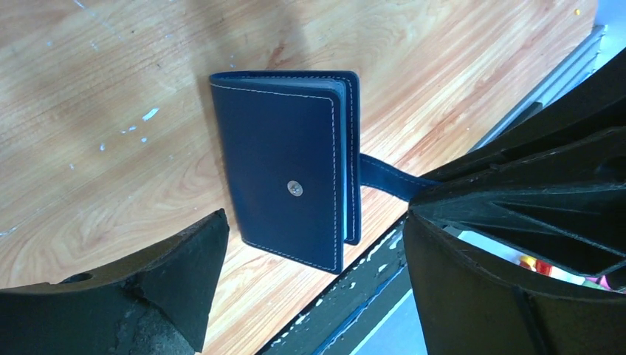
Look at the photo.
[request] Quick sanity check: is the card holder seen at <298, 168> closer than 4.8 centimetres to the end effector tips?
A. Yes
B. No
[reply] A
